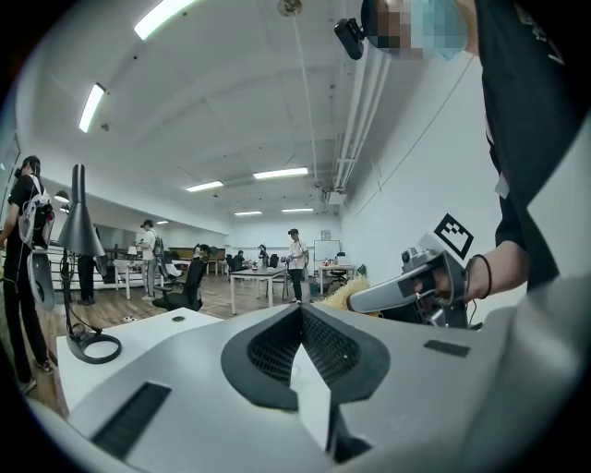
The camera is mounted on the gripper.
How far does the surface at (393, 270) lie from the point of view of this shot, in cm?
187.6 cm
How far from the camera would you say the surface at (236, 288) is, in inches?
155.0 in
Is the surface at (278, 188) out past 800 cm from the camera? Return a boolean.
false
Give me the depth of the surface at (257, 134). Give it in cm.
270.5 cm
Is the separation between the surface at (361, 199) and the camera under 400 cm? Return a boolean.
true
